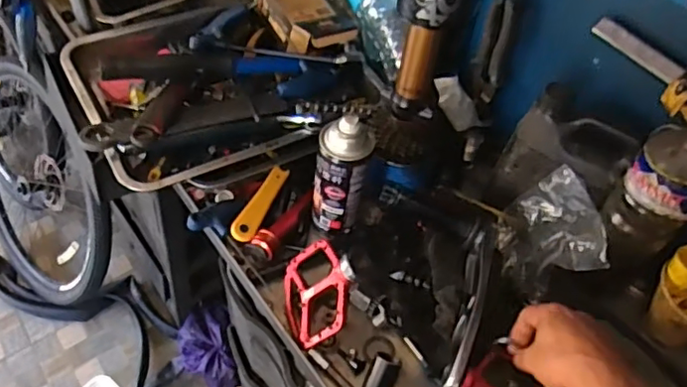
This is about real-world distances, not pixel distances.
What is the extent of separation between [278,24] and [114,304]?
109.5cm

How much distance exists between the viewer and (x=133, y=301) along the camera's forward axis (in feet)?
5.30

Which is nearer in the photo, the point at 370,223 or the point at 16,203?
the point at 370,223

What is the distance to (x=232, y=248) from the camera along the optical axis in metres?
0.73

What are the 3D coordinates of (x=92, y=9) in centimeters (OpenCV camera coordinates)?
(-43.0, -31.4, 98.7)

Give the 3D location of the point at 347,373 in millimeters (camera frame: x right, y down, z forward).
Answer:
(4, 201, 649)

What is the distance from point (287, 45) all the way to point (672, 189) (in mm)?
523

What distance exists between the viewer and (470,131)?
2.832 feet

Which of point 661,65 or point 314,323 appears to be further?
point 314,323

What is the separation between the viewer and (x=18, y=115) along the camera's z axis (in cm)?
166.3

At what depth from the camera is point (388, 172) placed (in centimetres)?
76.8

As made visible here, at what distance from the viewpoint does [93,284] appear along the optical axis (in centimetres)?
138.8

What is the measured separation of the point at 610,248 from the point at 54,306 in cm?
142.0

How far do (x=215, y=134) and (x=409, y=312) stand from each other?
338mm

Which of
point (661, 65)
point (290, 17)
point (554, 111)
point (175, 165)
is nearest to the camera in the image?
point (661, 65)

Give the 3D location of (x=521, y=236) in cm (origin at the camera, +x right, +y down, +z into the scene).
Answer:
(21.9, 5.4, 74.6)

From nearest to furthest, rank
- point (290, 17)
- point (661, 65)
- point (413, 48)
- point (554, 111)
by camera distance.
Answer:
1. point (413, 48)
2. point (661, 65)
3. point (554, 111)
4. point (290, 17)

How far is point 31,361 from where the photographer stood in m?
1.50

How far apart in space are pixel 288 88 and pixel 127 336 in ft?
3.56

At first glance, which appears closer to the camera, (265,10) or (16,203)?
(265,10)

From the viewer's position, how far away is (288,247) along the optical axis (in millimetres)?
745

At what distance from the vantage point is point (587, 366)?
19.82 inches

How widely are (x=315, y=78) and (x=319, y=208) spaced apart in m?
0.18
